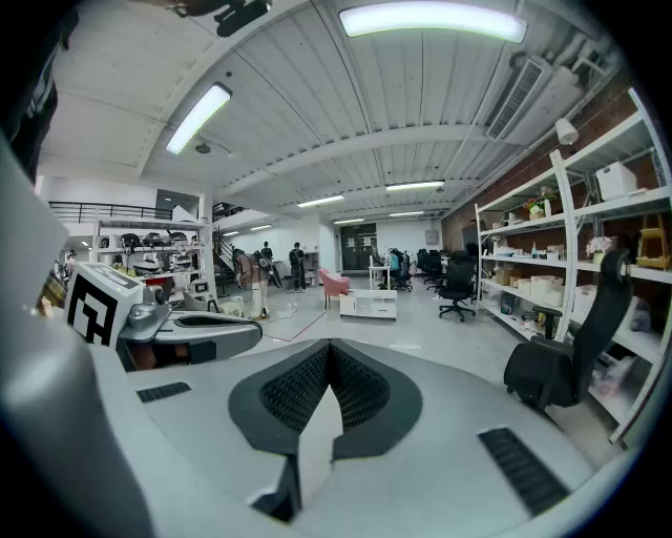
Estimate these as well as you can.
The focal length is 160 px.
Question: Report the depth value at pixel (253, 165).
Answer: Approximately 2.53 m.

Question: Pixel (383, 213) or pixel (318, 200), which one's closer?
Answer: That would be pixel (318, 200).

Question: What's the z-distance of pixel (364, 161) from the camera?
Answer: I'd say 2.70 m.

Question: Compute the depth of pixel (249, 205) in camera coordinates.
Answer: Around 4.07 m.

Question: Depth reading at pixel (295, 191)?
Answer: Somewhere near 3.97 m.

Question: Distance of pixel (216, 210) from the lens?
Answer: 5.89 m from the camera.

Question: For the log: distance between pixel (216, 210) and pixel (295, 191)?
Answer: ~4.56 m

